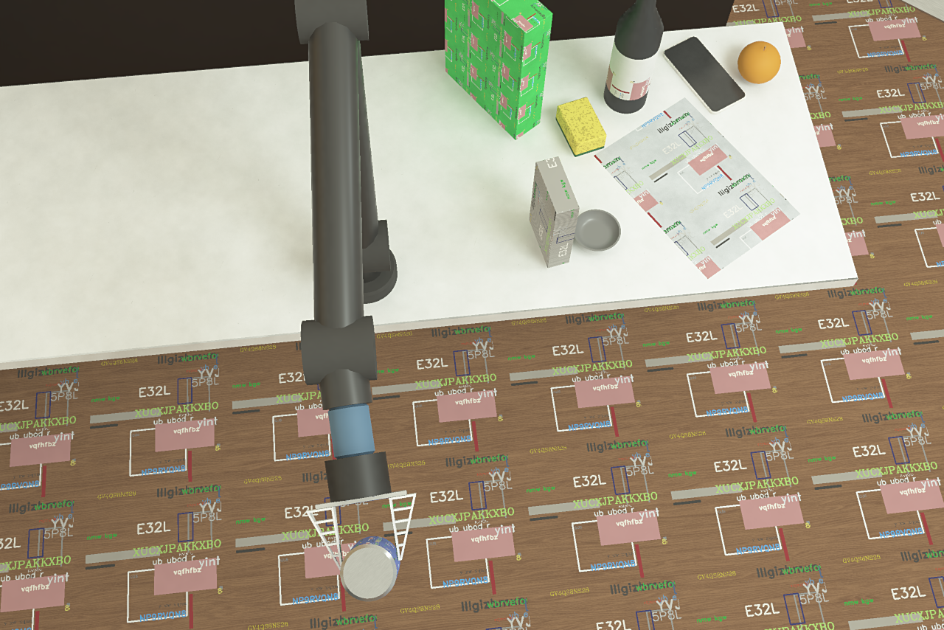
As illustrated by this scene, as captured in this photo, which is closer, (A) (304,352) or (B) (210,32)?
(A) (304,352)

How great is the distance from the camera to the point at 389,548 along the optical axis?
53.32 inches

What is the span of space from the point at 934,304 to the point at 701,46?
0.917 meters

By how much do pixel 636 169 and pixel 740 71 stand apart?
0.270 metres

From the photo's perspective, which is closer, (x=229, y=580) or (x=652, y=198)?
(x=652, y=198)

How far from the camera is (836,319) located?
2510mm

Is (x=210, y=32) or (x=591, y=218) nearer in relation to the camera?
(x=591, y=218)

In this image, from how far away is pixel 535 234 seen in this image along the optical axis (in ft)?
6.143

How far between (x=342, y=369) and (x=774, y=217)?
2.901 feet

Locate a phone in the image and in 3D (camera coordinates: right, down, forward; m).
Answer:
[703, 75], at (0.415, -0.428, 2.012)

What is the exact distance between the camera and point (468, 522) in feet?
7.548

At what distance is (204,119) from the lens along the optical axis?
1.967 meters

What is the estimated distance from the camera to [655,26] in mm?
1801

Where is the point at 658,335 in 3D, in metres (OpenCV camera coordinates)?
(0.412, 0.045, 2.488)

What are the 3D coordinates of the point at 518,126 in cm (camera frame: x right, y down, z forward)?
(7.9, -32.2, 192.2)

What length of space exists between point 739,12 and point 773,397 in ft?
3.473

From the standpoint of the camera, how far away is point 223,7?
221.9 centimetres

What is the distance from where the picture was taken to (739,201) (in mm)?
1910
